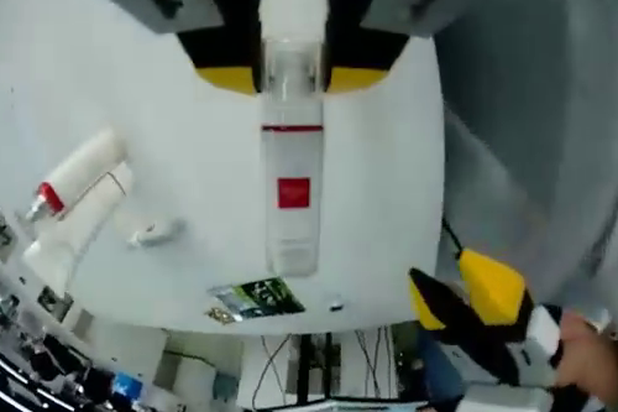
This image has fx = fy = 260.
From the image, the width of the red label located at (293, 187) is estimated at 14 millimetres.
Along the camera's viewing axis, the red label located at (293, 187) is 117 millimetres out.
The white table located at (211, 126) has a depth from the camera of 255 millimetres.
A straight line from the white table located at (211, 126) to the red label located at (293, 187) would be 180 millimetres long.
